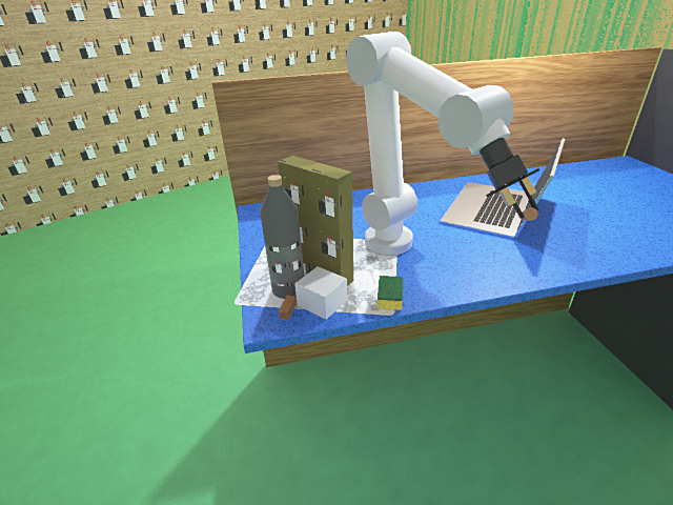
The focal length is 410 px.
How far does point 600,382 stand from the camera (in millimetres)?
1877

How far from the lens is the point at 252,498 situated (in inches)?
59.19

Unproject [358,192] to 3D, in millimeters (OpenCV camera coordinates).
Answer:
(83, -233, 1561)

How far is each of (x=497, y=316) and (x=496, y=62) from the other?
1.305m

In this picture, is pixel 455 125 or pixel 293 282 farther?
pixel 293 282

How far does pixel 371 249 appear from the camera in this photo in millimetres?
1195

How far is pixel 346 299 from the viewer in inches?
39.90

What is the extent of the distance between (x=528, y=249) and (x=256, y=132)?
3.157ft

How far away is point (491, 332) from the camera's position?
7.111 feet

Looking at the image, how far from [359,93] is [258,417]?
1402 millimetres

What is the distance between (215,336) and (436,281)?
1.530 metres

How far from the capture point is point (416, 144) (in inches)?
61.76

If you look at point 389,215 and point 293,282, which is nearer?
point 293,282

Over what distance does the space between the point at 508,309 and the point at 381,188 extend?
1440 mm

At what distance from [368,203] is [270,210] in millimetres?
339

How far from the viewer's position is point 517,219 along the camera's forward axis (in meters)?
1.311

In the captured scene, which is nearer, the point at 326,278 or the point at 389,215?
the point at 326,278

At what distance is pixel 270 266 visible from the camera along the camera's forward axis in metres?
0.996

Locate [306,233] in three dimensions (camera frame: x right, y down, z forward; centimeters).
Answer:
(-7.7, -5.0, 104.3)

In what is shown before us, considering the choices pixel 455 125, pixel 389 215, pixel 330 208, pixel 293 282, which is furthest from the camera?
pixel 389 215

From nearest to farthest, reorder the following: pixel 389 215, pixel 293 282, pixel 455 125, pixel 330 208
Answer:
pixel 455 125, pixel 330 208, pixel 293 282, pixel 389 215

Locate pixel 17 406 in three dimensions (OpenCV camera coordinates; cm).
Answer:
(-148.2, 71.5, 188.3)

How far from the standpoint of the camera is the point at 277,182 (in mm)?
893
